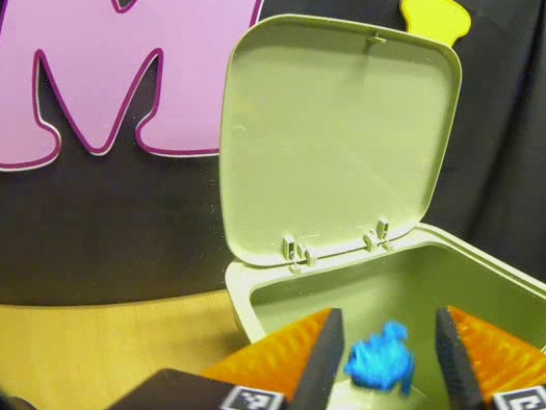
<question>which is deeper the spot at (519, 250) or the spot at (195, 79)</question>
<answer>The spot at (519, 250).</answer>
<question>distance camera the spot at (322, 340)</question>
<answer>Around 118 mm.</answer>
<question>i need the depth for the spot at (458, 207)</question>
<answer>Around 611 mm.</answer>
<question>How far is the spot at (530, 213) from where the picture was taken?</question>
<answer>Around 544 mm.</answer>
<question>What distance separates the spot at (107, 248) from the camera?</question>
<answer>Around 424 mm.</answer>
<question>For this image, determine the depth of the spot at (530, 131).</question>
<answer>Around 498 mm.</answer>
